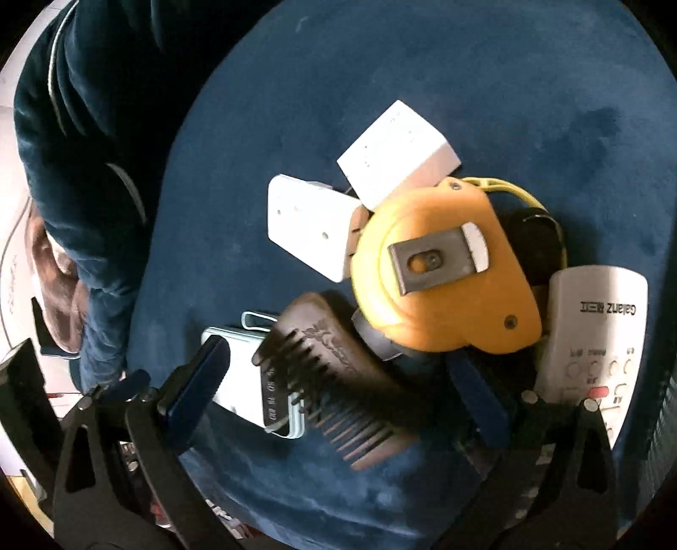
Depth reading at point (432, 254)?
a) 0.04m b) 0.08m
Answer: b
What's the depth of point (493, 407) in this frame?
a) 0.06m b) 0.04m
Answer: a
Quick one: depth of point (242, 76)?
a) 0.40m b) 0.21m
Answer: b
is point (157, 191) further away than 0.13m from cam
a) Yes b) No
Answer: a
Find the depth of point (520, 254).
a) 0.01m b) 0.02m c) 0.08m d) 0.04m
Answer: c
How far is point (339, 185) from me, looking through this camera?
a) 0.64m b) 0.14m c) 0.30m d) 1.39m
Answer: b
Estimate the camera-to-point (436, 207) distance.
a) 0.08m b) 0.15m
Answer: a
